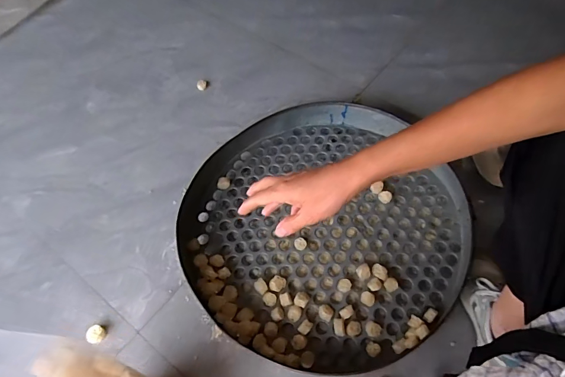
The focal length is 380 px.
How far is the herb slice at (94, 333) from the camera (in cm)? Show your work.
Endpoints: (85, 334), (107, 334)
Real span ≈ 4.3 cm
Span in pixels = 107 - 85 = 22 px
Depth = focal length * real span / span in pixels = 380 * 4.3 / 22 = 74.3 cm
